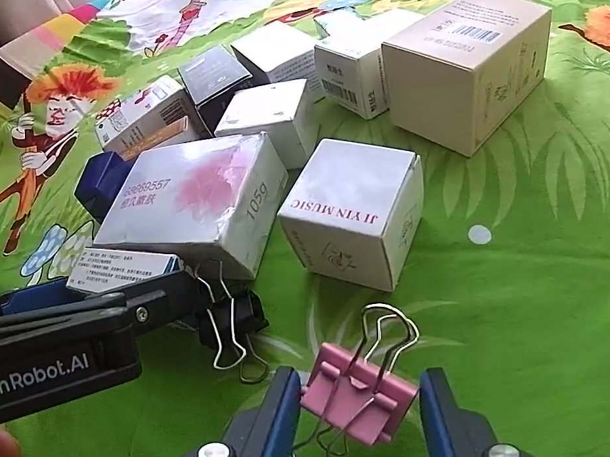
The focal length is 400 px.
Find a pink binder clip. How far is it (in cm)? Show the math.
Position in the image: (360, 401)
Edges: (310, 374), (407, 411)
Apparent size = sqrt((407 - 310)**2 + (411 - 374)**2) = 104 px
True size ~ 3.0 cm
Depth = focal length * true size / apparent size = 400 * 3.0 / 104 = 11.5 cm
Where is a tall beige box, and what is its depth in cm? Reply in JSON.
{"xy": [458, 69], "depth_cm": 14.7}
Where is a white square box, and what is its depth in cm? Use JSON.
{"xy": [348, 214], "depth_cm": 13.4}
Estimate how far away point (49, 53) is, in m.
0.336
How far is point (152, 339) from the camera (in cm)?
17.5
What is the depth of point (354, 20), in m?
0.242
